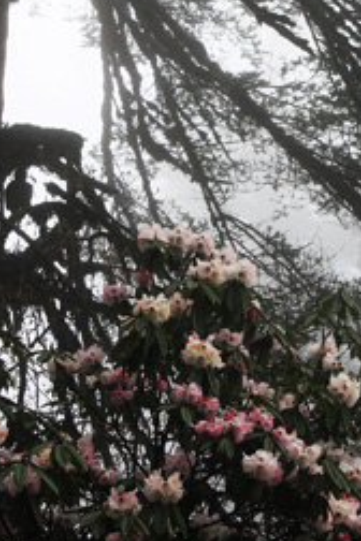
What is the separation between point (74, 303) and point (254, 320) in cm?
230

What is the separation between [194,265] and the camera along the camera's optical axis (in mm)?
3544

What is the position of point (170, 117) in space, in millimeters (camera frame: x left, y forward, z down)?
(75, 8090, -1180)

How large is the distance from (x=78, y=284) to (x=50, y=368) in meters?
2.09

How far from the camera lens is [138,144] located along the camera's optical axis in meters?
8.77

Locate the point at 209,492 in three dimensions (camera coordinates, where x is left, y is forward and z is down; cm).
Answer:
(-9, 333, 68)

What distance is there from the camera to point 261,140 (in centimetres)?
838

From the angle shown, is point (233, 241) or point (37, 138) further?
point (233, 241)

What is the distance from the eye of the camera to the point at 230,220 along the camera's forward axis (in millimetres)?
7498

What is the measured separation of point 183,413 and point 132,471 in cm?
65

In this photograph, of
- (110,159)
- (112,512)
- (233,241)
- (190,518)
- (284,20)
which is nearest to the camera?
(112,512)

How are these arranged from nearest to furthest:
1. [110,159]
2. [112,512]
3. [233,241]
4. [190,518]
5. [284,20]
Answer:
1. [112,512]
2. [190,518]
3. [284,20]
4. [233,241]
5. [110,159]

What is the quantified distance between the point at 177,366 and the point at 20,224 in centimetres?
332

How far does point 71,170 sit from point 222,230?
1544 mm

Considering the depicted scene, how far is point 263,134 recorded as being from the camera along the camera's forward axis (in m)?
8.51

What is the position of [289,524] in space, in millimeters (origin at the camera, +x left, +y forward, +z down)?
(-332, 3273, 770)

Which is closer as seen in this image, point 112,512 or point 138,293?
point 112,512

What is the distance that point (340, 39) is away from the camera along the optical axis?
6301 millimetres

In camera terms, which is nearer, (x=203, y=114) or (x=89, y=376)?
(x=89, y=376)

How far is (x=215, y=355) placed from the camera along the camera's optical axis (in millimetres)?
3222

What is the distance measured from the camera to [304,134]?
7.33 metres

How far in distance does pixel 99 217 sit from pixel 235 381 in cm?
295

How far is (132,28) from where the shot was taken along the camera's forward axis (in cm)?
802
